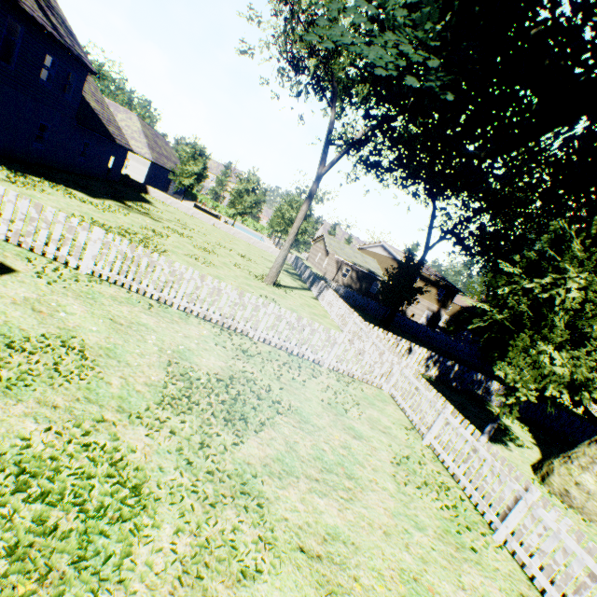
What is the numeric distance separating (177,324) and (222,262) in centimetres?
1051

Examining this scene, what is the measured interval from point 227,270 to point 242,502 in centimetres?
1344

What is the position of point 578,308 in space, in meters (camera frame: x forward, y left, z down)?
(8.36, -7.85, 0.27)

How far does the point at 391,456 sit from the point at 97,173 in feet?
103

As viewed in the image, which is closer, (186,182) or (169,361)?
(169,361)

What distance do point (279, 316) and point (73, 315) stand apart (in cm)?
501

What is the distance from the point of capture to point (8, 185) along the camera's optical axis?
12.0 metres

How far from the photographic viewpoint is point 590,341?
7.52m

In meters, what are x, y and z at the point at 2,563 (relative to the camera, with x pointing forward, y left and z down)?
(2.44, 2.42, 2.17)

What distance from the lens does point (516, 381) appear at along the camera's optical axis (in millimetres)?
8133

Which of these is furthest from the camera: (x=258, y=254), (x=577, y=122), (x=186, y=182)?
(x=186, y=182)

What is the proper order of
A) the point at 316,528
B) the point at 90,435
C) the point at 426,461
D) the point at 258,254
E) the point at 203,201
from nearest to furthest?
the point at 90,435, the point at 316,528, the point at 426,461, the point at 258,254, the point at 203,201

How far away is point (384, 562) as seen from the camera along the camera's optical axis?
413 cm

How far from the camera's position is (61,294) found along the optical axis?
21.4 ft

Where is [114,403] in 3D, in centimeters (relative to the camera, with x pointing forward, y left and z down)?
(447, 276, 157)

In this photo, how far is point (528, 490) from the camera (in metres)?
5.55

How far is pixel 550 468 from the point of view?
9367 millimetres

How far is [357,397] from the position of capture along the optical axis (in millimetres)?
8867

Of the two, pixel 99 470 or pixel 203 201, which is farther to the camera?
pixel 203 201

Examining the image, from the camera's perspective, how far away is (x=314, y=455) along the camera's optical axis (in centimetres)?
553

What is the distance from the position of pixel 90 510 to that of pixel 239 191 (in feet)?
122

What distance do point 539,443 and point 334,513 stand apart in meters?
14.5

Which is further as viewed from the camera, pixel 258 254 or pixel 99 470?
pixel 258 254
